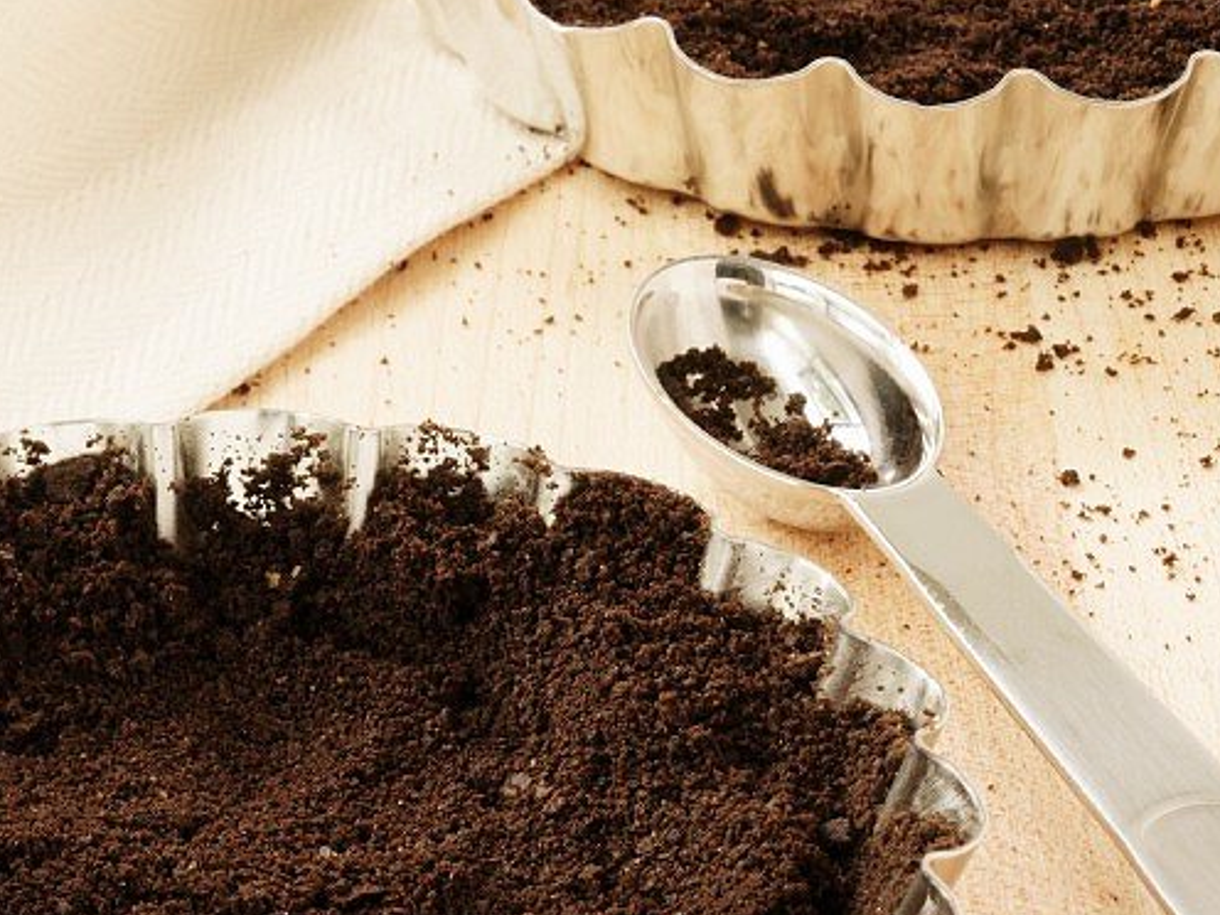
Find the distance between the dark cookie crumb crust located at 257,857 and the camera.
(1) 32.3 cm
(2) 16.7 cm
1

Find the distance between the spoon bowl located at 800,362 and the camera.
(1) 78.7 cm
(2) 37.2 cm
2

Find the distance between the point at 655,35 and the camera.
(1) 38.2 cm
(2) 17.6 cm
1

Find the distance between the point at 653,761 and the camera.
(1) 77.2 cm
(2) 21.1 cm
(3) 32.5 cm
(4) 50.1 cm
3

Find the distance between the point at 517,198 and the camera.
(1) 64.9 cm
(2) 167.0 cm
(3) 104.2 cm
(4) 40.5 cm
4

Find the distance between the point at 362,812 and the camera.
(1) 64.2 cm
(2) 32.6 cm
2

